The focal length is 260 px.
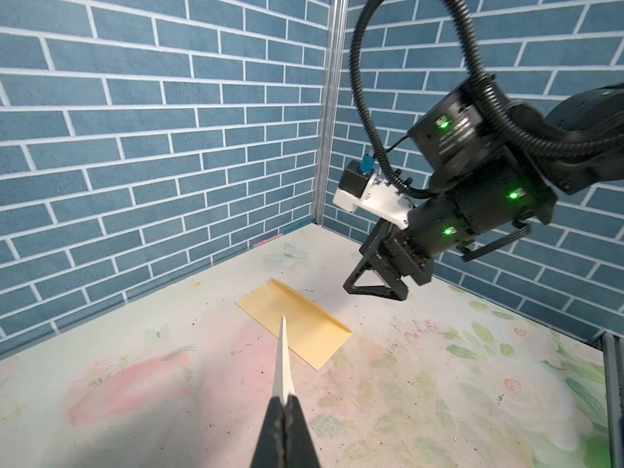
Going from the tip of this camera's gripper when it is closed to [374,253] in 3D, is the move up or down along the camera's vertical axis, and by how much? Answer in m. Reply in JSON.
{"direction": "up", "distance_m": 0.036}

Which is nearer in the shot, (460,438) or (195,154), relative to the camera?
(460,438)

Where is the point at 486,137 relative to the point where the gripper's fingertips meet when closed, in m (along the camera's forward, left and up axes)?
(0.161, -0.158, 0.133)

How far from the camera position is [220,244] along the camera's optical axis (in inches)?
26.91

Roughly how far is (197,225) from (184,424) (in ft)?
1.32

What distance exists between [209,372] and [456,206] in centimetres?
40.3

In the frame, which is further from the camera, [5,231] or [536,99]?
[536,99]

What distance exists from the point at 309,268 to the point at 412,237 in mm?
393

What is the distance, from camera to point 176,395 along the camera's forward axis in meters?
0.35

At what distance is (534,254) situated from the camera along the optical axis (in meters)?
0.63

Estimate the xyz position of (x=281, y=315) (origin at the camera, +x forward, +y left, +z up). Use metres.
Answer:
(0.519, 0.066, -0.158)

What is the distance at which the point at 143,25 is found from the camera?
0.42m

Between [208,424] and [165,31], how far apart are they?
0.59 meters

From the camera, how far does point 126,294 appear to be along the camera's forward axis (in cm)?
52.6

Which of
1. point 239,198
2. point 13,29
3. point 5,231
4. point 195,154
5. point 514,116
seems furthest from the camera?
point 239,198

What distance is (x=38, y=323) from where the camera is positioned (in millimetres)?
412

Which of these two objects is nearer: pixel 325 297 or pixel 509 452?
pixel 509 452

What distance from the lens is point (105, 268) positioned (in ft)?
1.57

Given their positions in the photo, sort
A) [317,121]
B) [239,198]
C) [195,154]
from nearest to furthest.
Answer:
1. [195,154]
2. [239,198]
3. [317,121]

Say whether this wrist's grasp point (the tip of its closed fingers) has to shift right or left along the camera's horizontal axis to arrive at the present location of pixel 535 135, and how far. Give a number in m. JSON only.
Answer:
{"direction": "right", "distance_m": 0.180}

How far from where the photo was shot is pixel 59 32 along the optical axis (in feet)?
1.15

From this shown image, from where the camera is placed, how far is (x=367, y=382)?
41.8cm

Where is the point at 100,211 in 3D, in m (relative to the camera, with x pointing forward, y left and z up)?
(0.443, 0.391, 0.039)

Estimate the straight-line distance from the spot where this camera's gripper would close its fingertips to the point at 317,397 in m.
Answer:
0.34

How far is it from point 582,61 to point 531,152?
0.46 m

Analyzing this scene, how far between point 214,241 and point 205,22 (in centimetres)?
42.6

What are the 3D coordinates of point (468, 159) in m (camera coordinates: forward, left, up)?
(0.257, -0.136, 0.060)
